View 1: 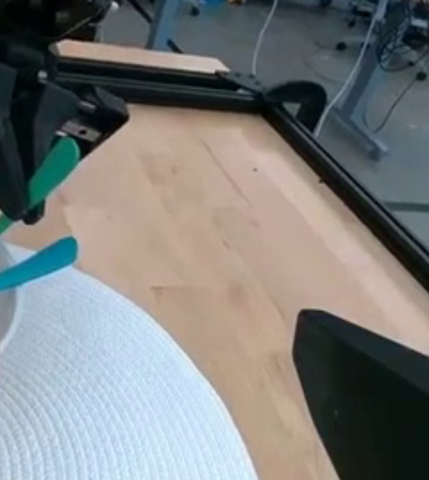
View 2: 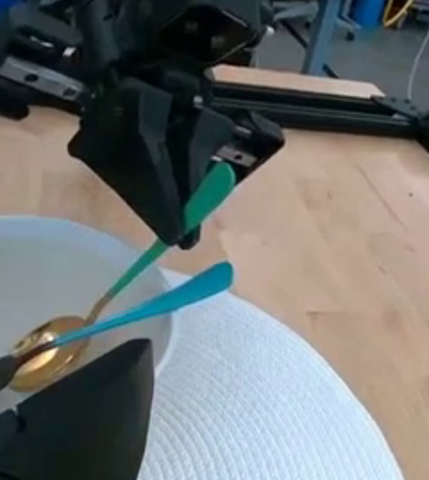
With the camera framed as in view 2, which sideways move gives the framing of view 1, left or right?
Right

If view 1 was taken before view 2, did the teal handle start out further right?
No

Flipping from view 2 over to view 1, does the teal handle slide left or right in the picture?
Left

